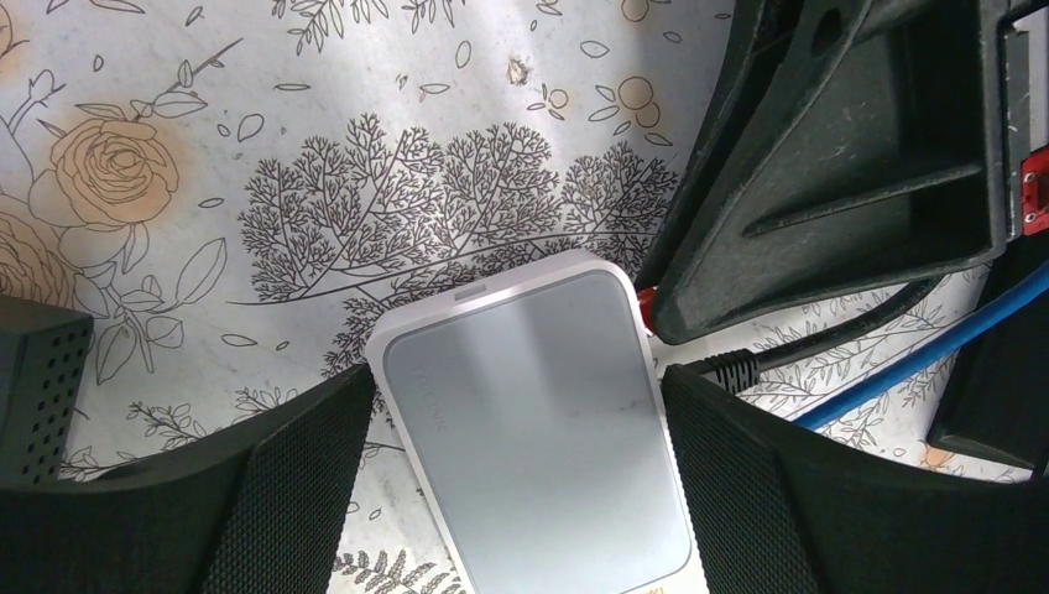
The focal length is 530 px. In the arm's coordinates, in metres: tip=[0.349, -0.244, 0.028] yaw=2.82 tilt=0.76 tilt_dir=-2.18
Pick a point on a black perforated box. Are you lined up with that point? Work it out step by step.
Black perforated box: pixel (37, 385)
Going straight down, the gripper lands at: (519, 369)
Gap right in the picture ≈ -0.109 m
Gap up in the picture ≈ 0.007 m (measured in the arm's xy plane; from this camera angle, the point appears below the landing spot)
Picture right, in the arm's axes = (cos(yaw), sin(yaw)) = (cos(2.82), sin(2.82)) = (-0.949, 0.316)
Picture up, in the arm's axes = (-sin(yaw), cos(yaw)) = (-0.316, -0.949)
Move = gap right × picture right + gap up × picture up = -0.109 × (-0.949, 0.316) + 0.007 × (-0.316, -0.949) = (0.101, -0.041) m
Target = tip + move = (0.349, -0.244) + (0.101, -0.041) = (0.450, -0.285) m
Length of the move = √(0.101² + (-0.041)²) = 0.109 m
Lined up (within 0.02 m)? 0.109 ≥ 0.02, so no
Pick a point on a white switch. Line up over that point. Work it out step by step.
White switch: pixel (533, 432)
Going straight down, the gripper lands at: (519, 369)
Gap right in the picture ≈ 0.002 m
Gap up in the picture ≈ -0.014 m
Picture right, in the arm's axes = (cos(yaw), sin(yaw)) = (cos(2.82), sin(2.82)) = (-0.949, 0.316)
Picture up, in the arm's axes = (-sin(yaw), cos(yaw)) = (-0.316, -0.949)
Move = gap right × picture right + gap up × picture up = 0.002 × (-0.949, 0.316) + (-0.014) × (-0.316, -0.949) = (0.003, 0.014) m
Target = tip + move = (0.349, -0.244) + (0.003, 0.014) = (0.352, -0.230) m
Length of the move = √(0.003² + 0.014²) = 0.014 m
Already lined up (within 0.02 m)? 0.014 < 0.02, so yes
